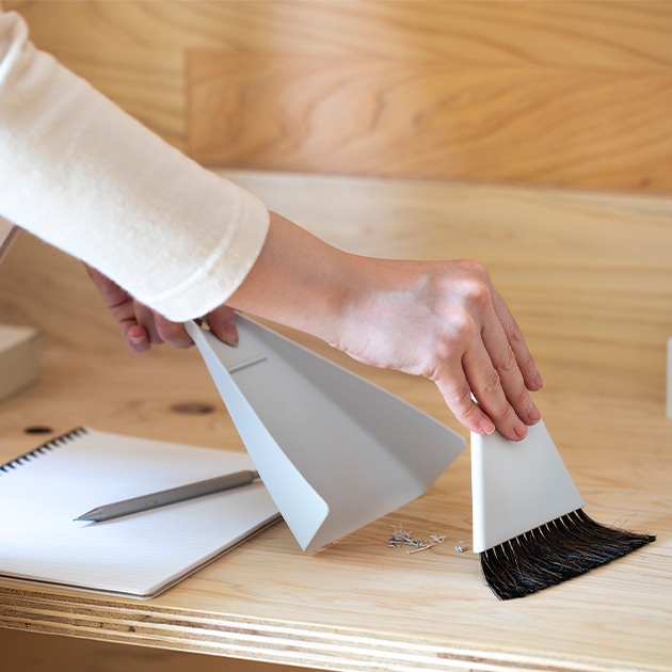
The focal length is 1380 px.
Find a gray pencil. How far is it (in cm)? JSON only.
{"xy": [171, 495], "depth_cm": 93.5}
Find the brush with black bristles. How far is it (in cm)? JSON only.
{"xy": [533, 516], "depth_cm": 87.7}
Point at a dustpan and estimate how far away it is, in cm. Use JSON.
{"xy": [322, 434], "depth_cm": 90.4}
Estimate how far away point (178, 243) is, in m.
0.758
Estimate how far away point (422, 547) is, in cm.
88.9
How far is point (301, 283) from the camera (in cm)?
79.9
